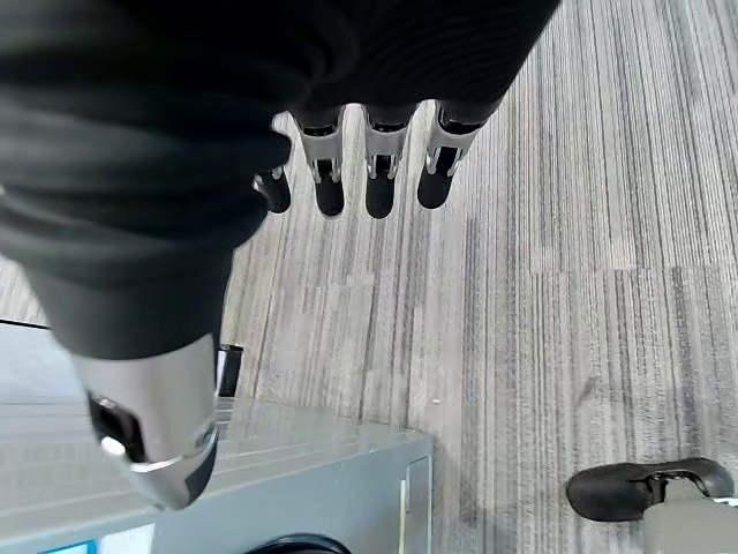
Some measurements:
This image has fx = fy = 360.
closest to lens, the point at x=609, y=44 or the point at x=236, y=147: The point at x=236, y=147.
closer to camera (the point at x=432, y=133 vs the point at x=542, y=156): The point at x=432, y=133.
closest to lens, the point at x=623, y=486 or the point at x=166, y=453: The point at x=166, y=453.
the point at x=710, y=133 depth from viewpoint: 52cm.
